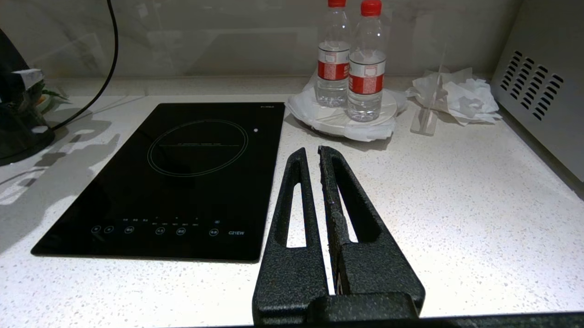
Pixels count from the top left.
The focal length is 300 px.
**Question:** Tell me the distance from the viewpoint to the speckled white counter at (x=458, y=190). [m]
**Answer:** Roughly 0.459 m from the viewpoint.

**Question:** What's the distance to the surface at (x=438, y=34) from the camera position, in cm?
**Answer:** Close to 64.3 cm.

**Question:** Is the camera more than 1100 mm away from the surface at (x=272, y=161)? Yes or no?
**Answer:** No

